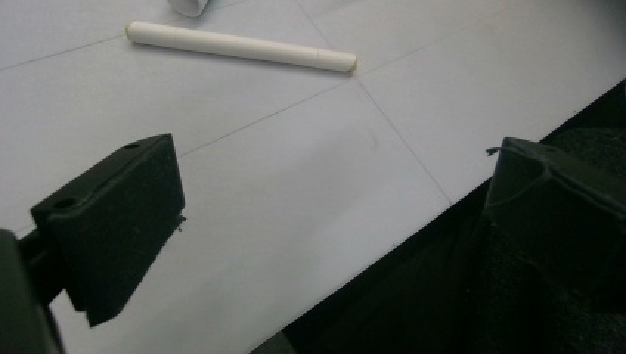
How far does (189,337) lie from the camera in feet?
0.483

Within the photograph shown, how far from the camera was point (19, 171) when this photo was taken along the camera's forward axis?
15.9 cm

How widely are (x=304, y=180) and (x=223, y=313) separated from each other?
82 mm

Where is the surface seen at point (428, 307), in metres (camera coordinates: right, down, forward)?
(0.085, 0.096, 0.234)

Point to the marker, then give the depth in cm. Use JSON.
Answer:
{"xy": [241, 47], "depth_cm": 20.5}

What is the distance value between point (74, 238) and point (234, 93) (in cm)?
15.7

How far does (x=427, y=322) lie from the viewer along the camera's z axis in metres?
0.231

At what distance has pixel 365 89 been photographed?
0.222 meters

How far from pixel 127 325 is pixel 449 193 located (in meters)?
0.190

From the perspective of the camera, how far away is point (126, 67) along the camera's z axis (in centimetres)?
19.3

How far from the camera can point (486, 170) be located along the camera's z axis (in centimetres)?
21.7

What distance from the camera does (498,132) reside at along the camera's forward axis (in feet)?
0.763

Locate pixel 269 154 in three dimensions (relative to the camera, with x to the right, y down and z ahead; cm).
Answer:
(-2.6, -1.4, 19.0)

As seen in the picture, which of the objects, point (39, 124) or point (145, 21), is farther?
point (145, 21)

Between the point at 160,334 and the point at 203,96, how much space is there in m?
0.131

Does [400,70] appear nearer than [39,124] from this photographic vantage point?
No

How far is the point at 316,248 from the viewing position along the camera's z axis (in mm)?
175

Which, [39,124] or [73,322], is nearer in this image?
[73,322]
